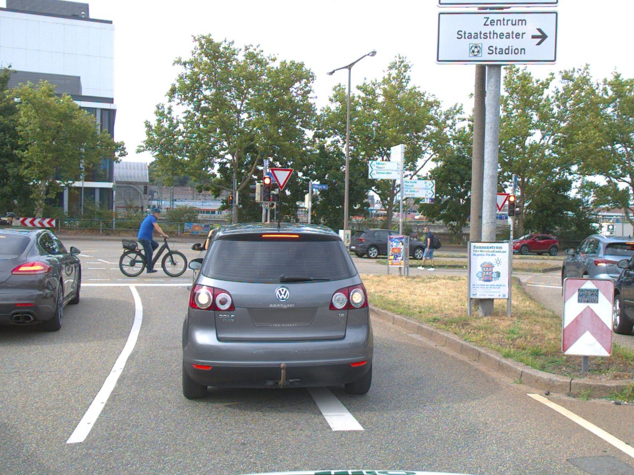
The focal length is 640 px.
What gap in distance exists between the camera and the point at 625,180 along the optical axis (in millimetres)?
55680

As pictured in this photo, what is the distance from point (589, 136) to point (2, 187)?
41597mm

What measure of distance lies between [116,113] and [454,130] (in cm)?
3272

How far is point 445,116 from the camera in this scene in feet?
161

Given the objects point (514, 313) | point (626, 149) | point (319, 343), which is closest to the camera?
point (319, 343)

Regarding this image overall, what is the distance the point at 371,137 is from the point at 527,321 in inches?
1406

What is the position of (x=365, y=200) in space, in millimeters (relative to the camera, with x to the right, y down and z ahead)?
(3784, -2738, 49414)

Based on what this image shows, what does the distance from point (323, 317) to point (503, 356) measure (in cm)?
278

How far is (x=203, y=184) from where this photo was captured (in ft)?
157

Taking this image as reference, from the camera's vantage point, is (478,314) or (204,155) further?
(204,155)

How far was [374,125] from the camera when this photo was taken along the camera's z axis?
48473 mm

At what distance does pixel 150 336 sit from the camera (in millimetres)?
8890

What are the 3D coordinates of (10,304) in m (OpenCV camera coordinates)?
(-3.84, 0.81, 8.09)

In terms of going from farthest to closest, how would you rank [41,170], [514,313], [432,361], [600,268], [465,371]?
[41,170]
[600,268]
[514,313]
[432,361]
[465,371]

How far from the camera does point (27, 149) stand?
41.9 meters

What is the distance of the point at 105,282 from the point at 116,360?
938cm

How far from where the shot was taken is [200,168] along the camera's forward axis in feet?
140

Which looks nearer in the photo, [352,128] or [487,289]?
[487,289]

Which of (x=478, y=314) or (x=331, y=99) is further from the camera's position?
(x=331, y=99)

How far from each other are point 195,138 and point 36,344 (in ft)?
119

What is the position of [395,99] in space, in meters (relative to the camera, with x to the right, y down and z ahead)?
(5.42, -9.08, 43.93)

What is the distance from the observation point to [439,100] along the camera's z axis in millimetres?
47337

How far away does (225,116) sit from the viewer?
138ft
